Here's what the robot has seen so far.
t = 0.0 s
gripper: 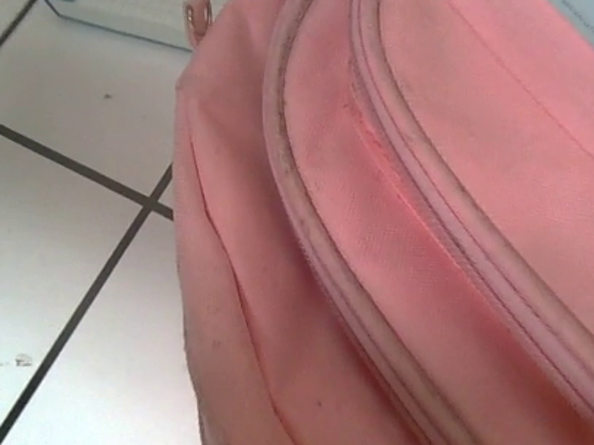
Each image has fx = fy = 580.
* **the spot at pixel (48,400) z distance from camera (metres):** 0.20
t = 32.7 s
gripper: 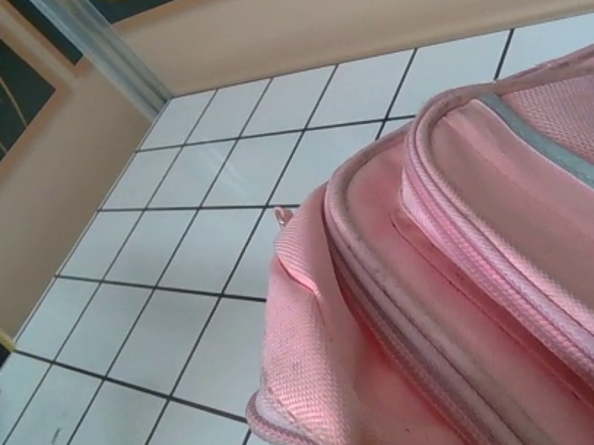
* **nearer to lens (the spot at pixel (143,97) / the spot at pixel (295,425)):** spot at pixel (295,425)
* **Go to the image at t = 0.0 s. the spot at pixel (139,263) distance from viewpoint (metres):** 0.21
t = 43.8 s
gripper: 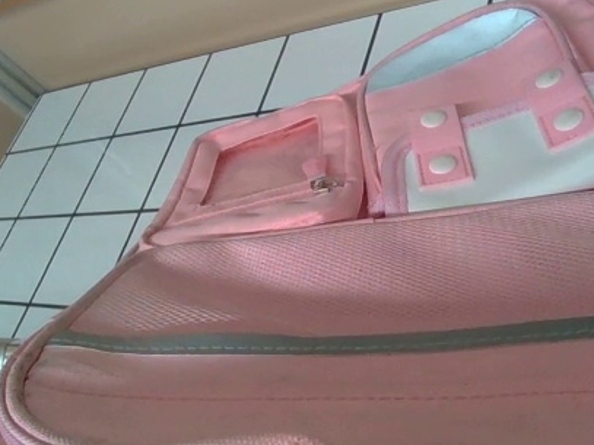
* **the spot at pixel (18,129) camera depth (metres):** 0.80
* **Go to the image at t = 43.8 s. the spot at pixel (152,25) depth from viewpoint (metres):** 0.67
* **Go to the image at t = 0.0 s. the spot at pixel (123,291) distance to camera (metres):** 0.21
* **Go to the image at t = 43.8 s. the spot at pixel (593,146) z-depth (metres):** 0.25
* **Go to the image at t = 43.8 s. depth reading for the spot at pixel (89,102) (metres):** 0.72
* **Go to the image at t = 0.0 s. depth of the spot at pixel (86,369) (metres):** 0.20
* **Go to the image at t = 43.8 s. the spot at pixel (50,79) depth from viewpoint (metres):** 0.81
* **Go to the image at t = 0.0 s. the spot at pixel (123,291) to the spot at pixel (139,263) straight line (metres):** 0.01
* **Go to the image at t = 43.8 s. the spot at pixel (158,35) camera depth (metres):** 0.68
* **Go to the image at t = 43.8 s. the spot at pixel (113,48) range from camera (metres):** 0.73
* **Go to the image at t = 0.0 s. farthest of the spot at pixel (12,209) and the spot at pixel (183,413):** spot at pixel (12,209)
